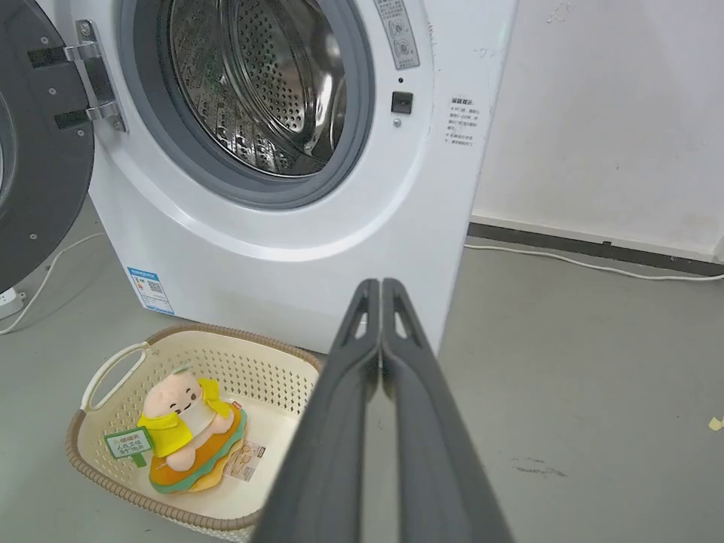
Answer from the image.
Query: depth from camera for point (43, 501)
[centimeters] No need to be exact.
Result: 52 centimeters.
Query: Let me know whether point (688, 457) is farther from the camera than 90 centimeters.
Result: No.
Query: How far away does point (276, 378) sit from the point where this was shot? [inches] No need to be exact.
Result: 23 inches.
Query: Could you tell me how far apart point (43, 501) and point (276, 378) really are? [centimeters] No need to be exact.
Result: 36 centimeters.
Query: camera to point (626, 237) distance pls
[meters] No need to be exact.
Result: 0.92 meters.
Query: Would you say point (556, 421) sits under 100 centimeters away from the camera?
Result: Yes.
